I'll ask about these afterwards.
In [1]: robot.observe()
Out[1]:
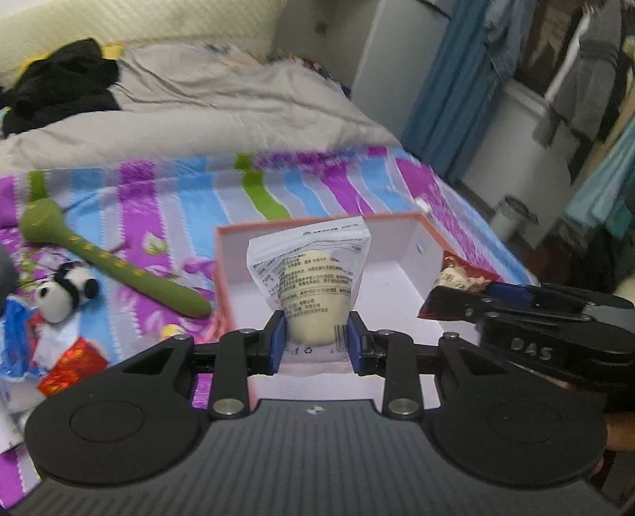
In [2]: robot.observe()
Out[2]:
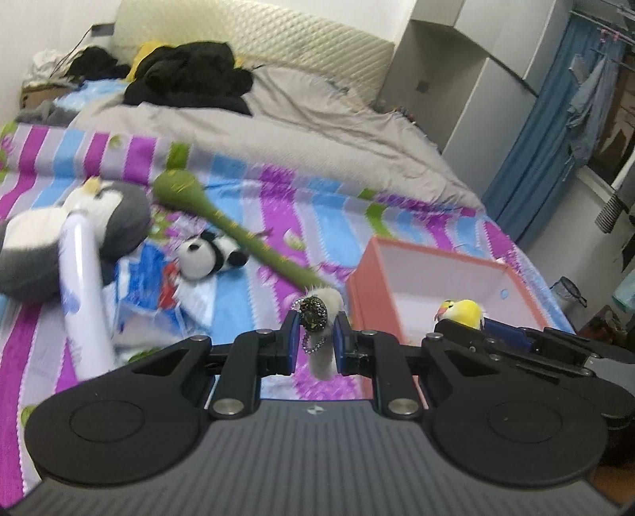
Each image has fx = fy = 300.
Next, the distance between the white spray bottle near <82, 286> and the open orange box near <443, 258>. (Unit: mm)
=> 555
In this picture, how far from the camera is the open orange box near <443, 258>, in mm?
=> 498
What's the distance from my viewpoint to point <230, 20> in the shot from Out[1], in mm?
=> 1317
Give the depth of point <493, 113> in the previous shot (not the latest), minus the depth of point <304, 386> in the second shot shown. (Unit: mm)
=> 1393
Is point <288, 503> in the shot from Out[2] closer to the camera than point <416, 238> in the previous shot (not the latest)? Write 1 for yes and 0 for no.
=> 1
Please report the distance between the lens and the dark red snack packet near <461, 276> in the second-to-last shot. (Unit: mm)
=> 183
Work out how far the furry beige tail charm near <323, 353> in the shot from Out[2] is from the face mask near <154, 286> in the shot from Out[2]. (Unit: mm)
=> 288
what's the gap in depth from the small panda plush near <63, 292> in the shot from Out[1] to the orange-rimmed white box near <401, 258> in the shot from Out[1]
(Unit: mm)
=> 250
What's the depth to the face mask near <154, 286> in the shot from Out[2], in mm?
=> 335
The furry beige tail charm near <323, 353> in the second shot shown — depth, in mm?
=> 136
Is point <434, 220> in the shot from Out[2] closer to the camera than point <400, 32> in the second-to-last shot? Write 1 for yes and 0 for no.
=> 1
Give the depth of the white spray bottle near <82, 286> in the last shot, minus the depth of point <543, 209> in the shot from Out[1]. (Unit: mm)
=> -1404
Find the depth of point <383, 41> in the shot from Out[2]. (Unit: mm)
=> 1593
